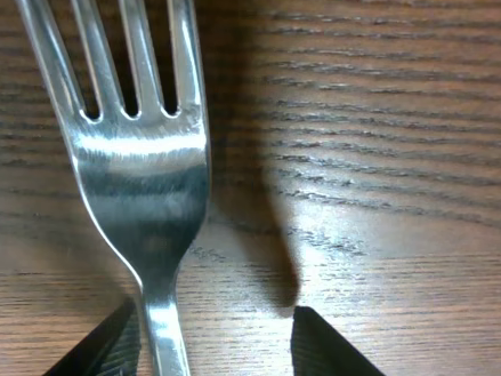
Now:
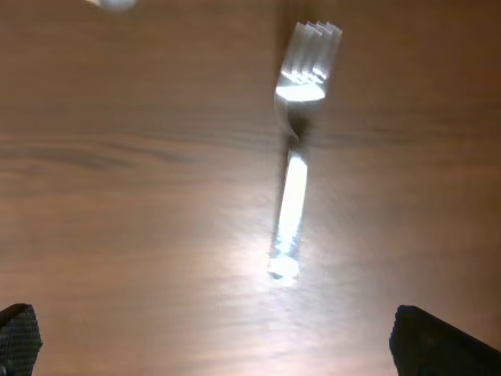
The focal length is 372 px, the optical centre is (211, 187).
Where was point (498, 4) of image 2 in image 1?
out of view
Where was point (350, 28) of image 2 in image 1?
out of view
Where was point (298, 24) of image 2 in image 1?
out of view
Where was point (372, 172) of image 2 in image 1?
out of view
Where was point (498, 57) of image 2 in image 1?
out of view
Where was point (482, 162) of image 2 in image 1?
out of view
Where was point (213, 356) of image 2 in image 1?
out of view
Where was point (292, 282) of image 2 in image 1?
out of view
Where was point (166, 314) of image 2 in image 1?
out of view
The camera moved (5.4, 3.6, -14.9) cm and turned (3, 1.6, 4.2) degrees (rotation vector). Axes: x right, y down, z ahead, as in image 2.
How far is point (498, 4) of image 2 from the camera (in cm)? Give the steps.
Match in image 1: out of view, so can't triangulate
Estimated depth ≈ 22.7 cm
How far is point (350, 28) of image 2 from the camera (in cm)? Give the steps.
Match in image 1: out of view, so can't triangulate
Estimated depth ≈ 22.0 cm
